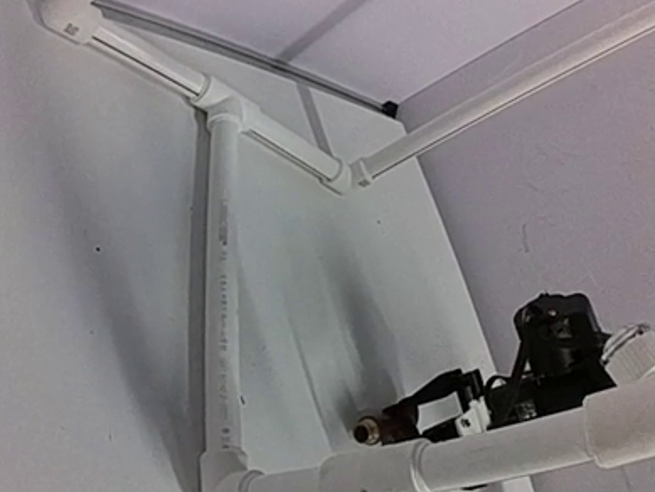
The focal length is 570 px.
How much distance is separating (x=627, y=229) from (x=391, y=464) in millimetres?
667

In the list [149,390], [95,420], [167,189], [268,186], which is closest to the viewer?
[95,420]

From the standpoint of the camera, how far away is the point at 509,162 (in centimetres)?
88.3

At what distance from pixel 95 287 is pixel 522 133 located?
71.5 centimetres

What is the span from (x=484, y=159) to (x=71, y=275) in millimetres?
712

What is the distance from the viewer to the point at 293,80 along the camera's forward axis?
0.721 meters

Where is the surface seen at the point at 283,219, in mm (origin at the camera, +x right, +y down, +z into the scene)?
(-44, -26, 576)

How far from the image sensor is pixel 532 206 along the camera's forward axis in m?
0.859

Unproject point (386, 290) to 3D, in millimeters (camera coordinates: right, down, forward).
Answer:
(70, 53, 676)

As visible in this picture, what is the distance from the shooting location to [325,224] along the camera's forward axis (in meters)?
0.631

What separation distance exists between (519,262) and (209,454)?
644 mm

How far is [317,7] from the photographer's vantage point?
0.658m

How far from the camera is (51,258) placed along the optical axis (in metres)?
0.352

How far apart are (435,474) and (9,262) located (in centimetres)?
28.2

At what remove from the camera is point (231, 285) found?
1.440 feet

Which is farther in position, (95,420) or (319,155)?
(319,155)

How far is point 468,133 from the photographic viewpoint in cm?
92.3

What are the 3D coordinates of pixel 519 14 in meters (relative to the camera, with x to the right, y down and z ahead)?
(0.298, -0.361, 0.811)

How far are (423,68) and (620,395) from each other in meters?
0.764

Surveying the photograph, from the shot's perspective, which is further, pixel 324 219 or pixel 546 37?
pixel 546 37

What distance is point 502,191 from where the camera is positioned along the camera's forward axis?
2.911ft

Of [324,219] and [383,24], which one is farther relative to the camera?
[383,24]

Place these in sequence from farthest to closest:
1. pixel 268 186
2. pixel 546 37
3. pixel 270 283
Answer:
pixel 546 37 → pixel 268 186 → pixel 270 283
